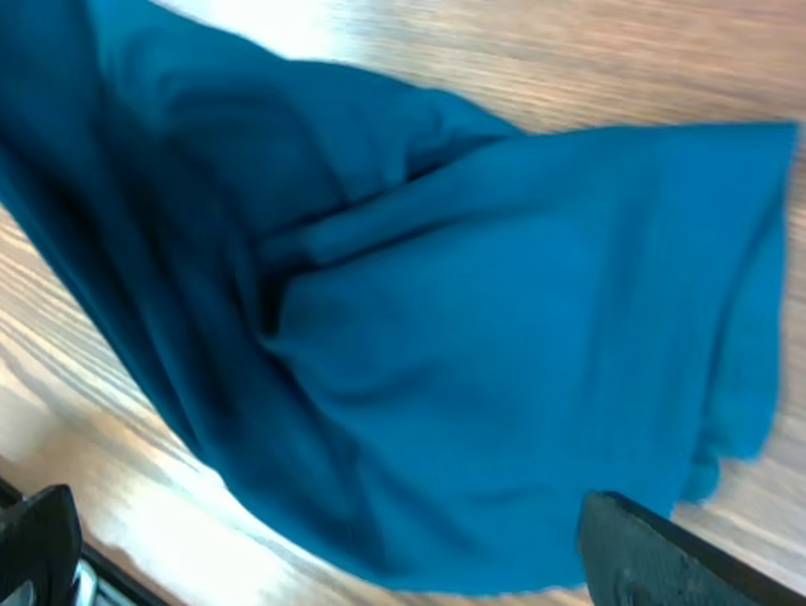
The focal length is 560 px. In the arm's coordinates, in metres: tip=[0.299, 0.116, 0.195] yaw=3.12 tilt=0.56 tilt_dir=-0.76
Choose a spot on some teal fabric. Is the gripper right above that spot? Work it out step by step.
Teal fabric: pixel (433, 305)
Spot straight below the gripper: (511, 362)
Offset right in the image ≈ -0.039 m
Offset up in the image ≈ 0.026 m
Image right, in the arm's axes = (cos(yaw), sin(yaw)) = (cos(3.12), sin(3.12)) = (-1.000, 0.022)
Image up, in the arm's axes = (-sin(yaw), cos(yaw)) = (-0.022, -1.000)
Move = offset right · image right + offset up · image up = -0.039 · (-1.000, 0.022) + 0.026 · (-0.022, -1.000) = (0.038, -0.027) m
Goal = tip + move = (0.299, 0.116) + (0.038, -0.027) = (0.337, 0.089) m
Length of the move = √(0.038² + (-0.027)²) = 0.047 m
Lined up (within 0.02 m)? 0.047 ≥ 0.02, so no
